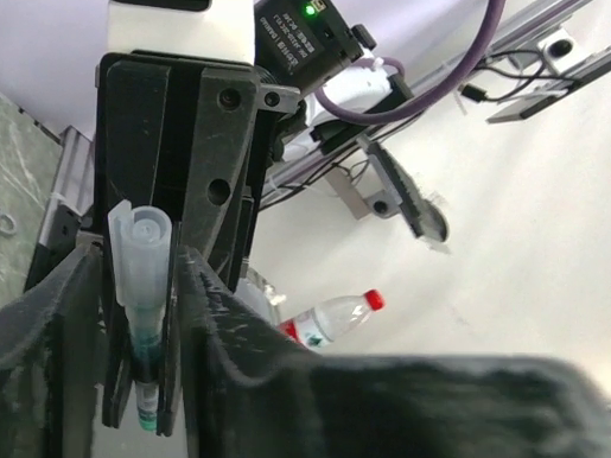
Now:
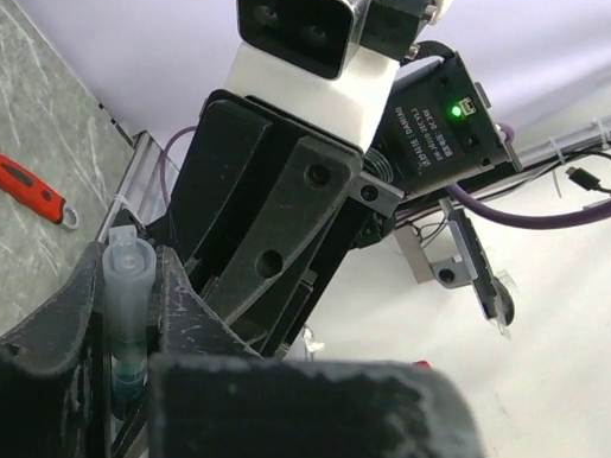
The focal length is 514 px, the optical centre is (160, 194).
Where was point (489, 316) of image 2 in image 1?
[418, 234]
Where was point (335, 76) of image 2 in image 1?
moved
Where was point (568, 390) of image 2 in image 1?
[512, 289]
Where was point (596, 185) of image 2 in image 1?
[484, 96]
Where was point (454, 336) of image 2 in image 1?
[404, 263]
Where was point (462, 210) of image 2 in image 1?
[377, 143]
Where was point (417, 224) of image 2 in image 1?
[344, 165]
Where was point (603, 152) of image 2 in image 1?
[488, 66]
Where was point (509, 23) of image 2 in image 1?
out of view
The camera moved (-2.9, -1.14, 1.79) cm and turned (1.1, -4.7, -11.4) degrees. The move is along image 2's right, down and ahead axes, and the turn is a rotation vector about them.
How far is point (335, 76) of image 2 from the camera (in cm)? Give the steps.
Same point in image 1: it moved, so can't triangulate
Depth by eye ≈ 17.4 cm
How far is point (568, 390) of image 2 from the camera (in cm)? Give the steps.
Same point in image 1: (512, 289)
Lens distortion: too large to triangulate
Depth by eye ≈ 120.5 cm
